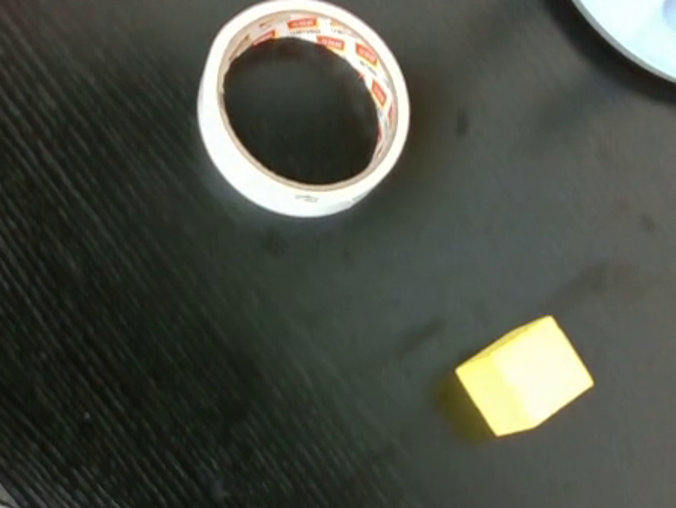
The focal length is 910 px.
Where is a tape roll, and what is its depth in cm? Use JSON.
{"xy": [224, 148], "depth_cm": 38.7}
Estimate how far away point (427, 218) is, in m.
0.424
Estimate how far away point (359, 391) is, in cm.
39.9
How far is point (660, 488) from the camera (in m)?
0.438
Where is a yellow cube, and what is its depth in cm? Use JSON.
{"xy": [530, 371], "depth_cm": 38.6}
